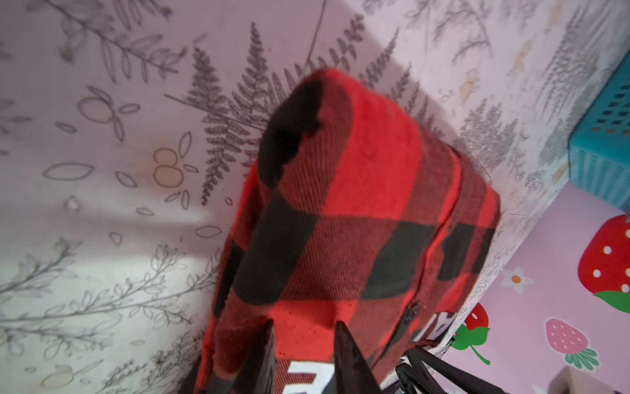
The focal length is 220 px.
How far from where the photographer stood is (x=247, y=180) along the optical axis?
9.1cm

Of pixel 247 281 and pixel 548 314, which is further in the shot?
pixel 548 314

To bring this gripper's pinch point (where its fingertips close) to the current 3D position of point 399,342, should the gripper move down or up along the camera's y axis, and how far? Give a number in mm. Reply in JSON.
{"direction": "down", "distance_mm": 36}

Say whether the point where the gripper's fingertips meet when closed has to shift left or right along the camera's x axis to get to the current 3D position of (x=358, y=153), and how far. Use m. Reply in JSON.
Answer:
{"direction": "right", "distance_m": 0.017}

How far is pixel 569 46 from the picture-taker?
0.620 feet

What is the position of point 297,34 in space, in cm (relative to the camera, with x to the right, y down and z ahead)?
(-0.3, -5.6, 7.7)

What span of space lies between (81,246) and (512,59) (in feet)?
0.840

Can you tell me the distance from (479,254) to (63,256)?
0.265m

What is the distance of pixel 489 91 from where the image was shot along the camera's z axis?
0.156 meters

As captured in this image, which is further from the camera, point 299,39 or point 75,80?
point 299,39

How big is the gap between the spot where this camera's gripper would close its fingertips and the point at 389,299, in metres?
0.047

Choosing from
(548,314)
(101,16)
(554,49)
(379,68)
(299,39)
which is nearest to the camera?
(101,16)

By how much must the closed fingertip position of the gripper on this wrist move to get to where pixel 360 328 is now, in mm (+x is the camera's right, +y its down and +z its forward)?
(27, 6, 14)

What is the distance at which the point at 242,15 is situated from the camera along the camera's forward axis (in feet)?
0.221

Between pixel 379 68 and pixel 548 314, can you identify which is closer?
pixel 379 68

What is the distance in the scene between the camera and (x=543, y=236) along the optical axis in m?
0.518

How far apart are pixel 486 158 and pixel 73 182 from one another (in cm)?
27.8

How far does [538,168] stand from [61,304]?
0.480 metres

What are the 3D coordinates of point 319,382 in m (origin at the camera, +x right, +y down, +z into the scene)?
(0.006, 0.087, 0.116)

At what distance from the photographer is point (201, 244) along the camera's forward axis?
3.72 inches

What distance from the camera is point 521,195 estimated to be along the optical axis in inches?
12.83

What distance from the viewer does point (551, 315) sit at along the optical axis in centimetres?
50.7

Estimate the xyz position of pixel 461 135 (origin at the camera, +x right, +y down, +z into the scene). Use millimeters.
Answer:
(115, -49, 163)

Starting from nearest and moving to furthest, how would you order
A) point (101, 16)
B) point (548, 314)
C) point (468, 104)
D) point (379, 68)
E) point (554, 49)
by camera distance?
point (101, 16) < point (379, 68) < point (468, 104) < point (554, 49) < point (548, 314)

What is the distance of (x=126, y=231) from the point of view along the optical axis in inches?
3.05

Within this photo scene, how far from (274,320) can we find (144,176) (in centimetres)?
6.7

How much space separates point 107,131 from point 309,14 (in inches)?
2.89
